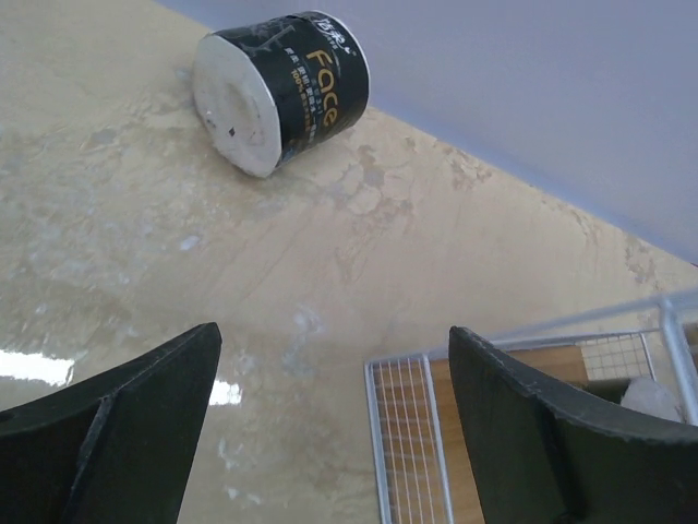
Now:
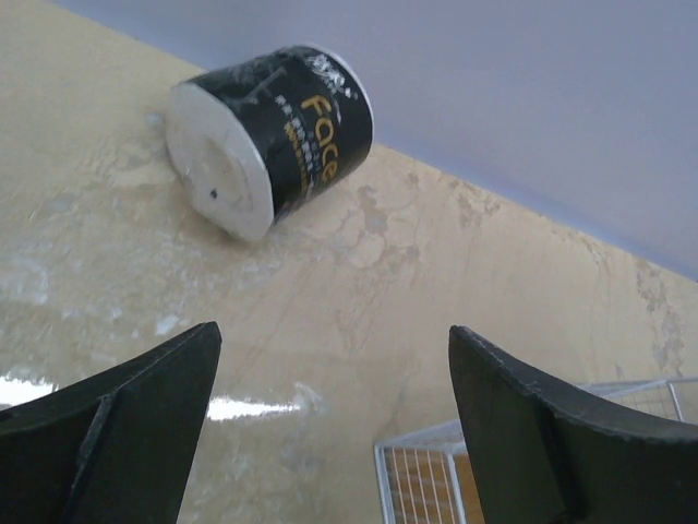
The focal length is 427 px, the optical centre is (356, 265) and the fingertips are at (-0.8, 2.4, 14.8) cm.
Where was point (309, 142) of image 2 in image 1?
[312, 88]
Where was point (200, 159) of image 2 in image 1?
[221, 99]
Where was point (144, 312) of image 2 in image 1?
[171, 231]
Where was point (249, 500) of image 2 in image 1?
[253, 393]
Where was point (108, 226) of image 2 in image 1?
[143, 158]
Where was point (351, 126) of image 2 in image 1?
[350, 78]
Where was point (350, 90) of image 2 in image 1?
[349, 48]
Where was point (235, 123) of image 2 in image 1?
[250, 66]
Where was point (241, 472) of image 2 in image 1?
[248, 369]
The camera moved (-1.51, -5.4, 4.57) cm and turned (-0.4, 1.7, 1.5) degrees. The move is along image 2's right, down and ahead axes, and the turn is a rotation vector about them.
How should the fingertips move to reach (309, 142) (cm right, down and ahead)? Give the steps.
Same point in image 1: (312, 88)
Lens distortion: small
With the camera's turn undone = (312, 88) rotated by (0.4, -1.7, -1.5) degrees = (294, 85)
Disparity in y = 85 - 142 = -57 px
Pixels from centre = 85 - 265 = -180 px
Depth = (focal length * move down - pixels from centre * move ahead) / disparity = (427 * (-5.4) - (-180) * 4.57) / (-57) = (-2305.8 - (-822.6)) / (-57) = -1483.2 / (-57) = 26.0 cm
Right of the camera = (x - centre x) * depth / focal length = (309 - 356) * 26.0 / 427 = -2.9 cm
Down from the camera = (y - centre y) * depth / focal length = (142 - 265) * 26.0 / 427 = -7.5 cm
Offset = (right, down, depth) - fingertips = (-2.9, -7.5, 26.0) - (-0.8, 2.4, 14.8) = (-2.1, -9.9, 11.2) cm
If I closed now, would that point be between the fingertips? no
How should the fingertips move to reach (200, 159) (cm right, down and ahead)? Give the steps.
Same point in image 1: (221, 99)
Lens distortion: small
With the camera's turn undone = (221, 99) rotated by (0.4, -1.7, -1.5) degrees = (202, 98)
Disparity in y = 98 - 159 = -61 px
Pixels from centre = 98 - 265 = -167 px
Depth = (focal length * move down - pixels from centre * move ahead) / disparity = (427 * (-5.4) - (-167) * 4.57) / (-61) = (-2305.8 - (-763.19)) / (-61) = -1542.61 / (-61) = 25.3 cm
Right of the camera = (x - centre x) * depth / focal length = (200 - 356) * 25.3 / 427 = -9.2 cm
Down from the camera = (y - centre y) * depth / focal length = (159 - 265) * 25.3 / 427 = -6.3 cm
Offset = (right, down, depth) - fingertips = (-9.2, -6.3, 25.3) - (-0.8, 2.4, 14.8) = (-8.4, -8.7, 10.5) cm
If I closed now, would that point be between the fingertips? no
